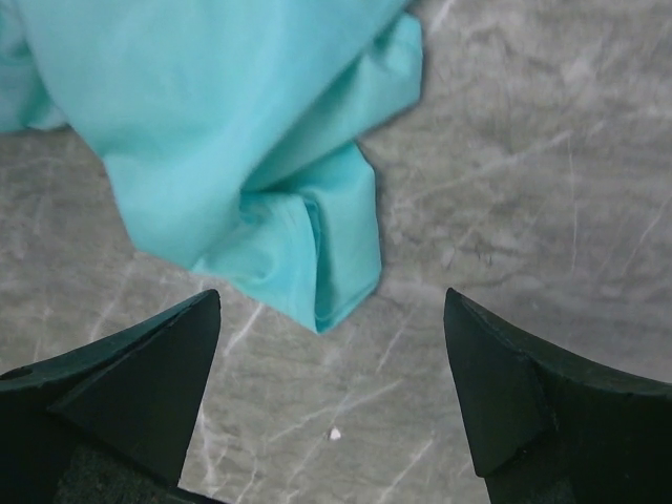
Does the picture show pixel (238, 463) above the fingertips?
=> No.
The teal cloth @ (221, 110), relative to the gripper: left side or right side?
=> For the teal cloth @ (221, 110), it's left.
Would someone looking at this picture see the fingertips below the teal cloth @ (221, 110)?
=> Yes.
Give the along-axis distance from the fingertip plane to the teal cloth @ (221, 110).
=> Still 3.5in.
